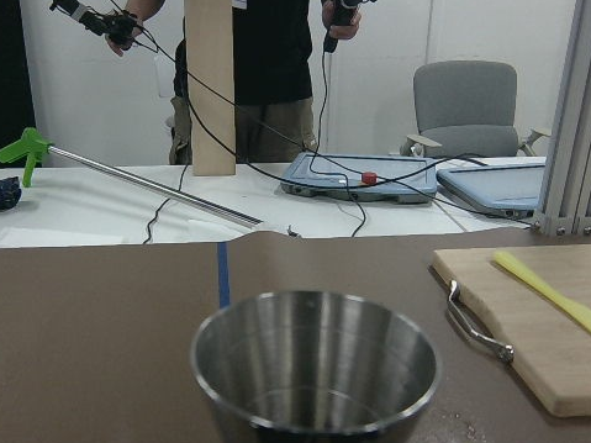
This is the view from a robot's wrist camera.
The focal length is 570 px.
**So how far is the spot at (276, 122) from the spot at (111, 198)? I need it in m. Tell me briefly.**
0.613 m

**So how far is the spot at (138, 189) from the spot at (49, 335)? I need it in m. Tell me briefly.**
0.705 m

**So how far is the spot at (236, 193) from the spot at (315, 244)? I need it in m. Tell me briefly.**
0.512 m

